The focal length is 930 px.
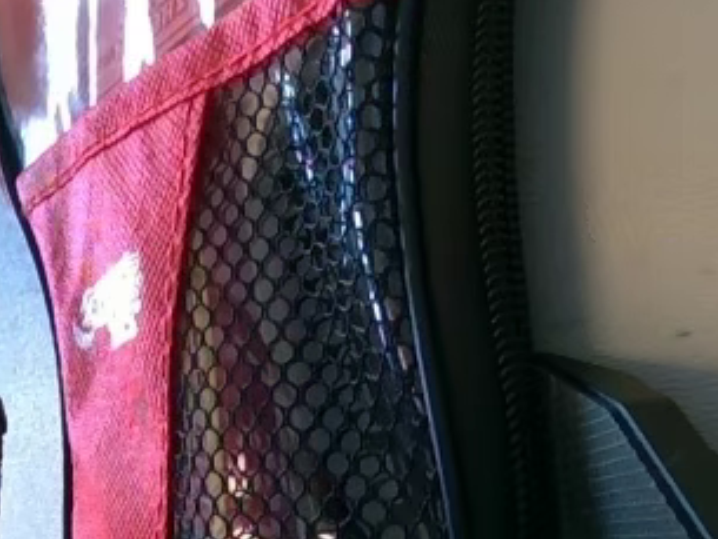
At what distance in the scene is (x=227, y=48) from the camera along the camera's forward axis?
0.508 feet

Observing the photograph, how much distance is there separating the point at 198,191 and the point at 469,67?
0.166 ft

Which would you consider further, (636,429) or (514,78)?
(514,78)

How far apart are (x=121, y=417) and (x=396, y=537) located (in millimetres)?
70

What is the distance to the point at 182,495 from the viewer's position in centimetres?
16.1

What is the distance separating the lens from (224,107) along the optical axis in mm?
155

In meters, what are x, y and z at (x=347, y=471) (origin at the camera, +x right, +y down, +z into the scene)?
(-0.002, 0.030, 0.136)

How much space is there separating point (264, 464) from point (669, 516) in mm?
71

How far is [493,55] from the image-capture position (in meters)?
0.140

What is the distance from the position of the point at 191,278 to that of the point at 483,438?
2.35 inches

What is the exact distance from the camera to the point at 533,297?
0.145m

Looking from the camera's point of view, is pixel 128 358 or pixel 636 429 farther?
pixel 128 358

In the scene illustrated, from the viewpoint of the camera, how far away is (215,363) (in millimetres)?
155

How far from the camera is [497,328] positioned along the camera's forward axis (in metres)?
0.135

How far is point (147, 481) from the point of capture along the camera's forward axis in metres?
0.169

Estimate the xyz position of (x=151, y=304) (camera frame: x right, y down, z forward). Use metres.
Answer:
(-0.038, 0.007, 0.168)
